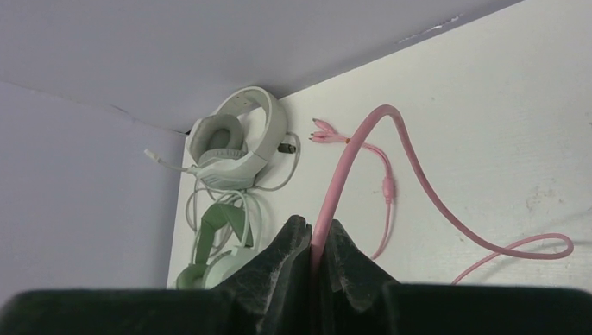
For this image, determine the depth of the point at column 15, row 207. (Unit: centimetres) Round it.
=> 73cm from the camera.
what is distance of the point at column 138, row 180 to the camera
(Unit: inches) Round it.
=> Close to 35in.
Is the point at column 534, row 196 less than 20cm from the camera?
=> no
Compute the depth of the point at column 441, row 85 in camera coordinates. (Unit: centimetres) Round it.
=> 48cm, roughly.
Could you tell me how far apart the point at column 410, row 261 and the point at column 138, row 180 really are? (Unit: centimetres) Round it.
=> Approximately 68cm.
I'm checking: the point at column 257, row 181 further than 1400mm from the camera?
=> no
